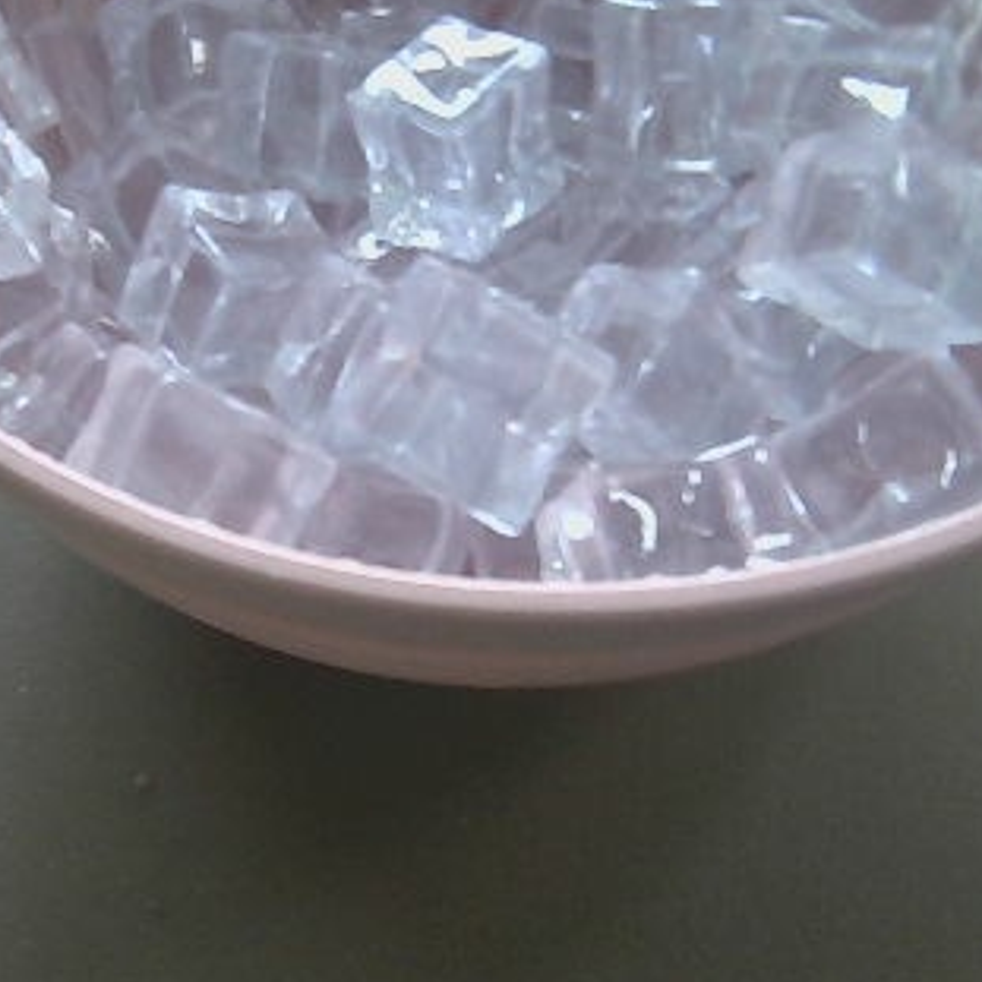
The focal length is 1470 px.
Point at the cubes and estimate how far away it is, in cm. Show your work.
Position in the image: (506, 197)
Edges: (361, 153), (552, 130)
Span in the image = sqrt((552 - 361)**2 + (153 - 130)**2) = 192 px
Real span ~ 2.8 cm
Depth = focal length * real span / span in the image = 1470 * 2.8 / 192 = 21.4 cm
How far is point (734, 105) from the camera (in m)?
0.205
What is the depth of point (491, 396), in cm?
17.6
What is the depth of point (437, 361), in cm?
17.8
